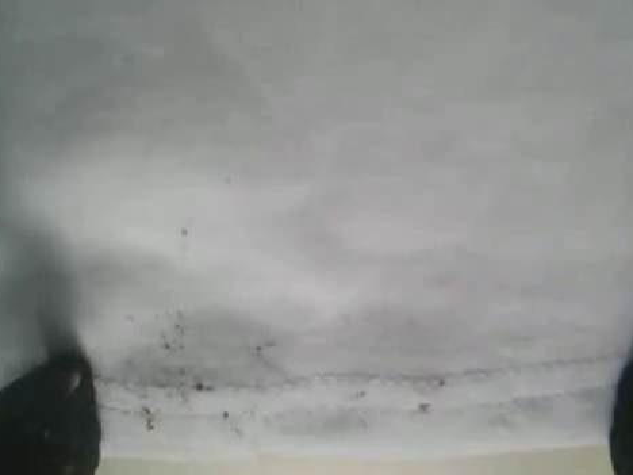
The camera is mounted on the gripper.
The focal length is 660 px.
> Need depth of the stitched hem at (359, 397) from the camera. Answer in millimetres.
I'd estimate 117 millimetres.
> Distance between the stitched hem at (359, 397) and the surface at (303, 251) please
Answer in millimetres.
Close to 30 millimetres.
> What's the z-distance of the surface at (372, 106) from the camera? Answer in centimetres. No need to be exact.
Its depth is about 9 centimetres.
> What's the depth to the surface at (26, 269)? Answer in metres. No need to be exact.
Around 0.11 metres.
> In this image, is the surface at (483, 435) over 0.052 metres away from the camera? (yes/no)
yes
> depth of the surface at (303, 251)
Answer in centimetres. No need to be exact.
About 11 centimetres from the camera.
